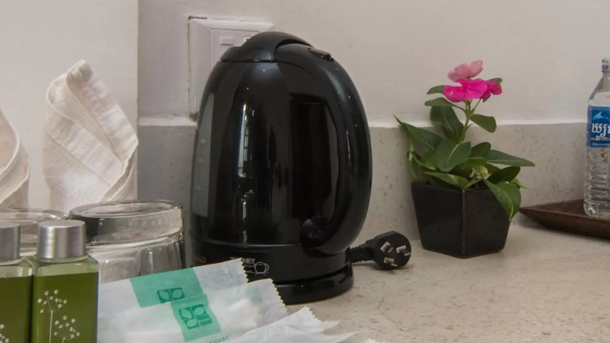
What's the z-distance of the black electric kettle from the camera, in mm? Answer: 727
From this vantage point, how far off is the point at (216, 23), in mm? Answer: 875
Can you measure the point at (171, 79) to the black electric kettle located at (283, 169), in mm? Answer: 185
Judging from the image, how far is the point at (216, 23) from the point at (61, 5), in mm? Answer: 163
Camera-to-point at (171, 79) range, in mm? Answer: 861
What's the camera depth reading for the point at (61, 5), in mm? Answer: 744
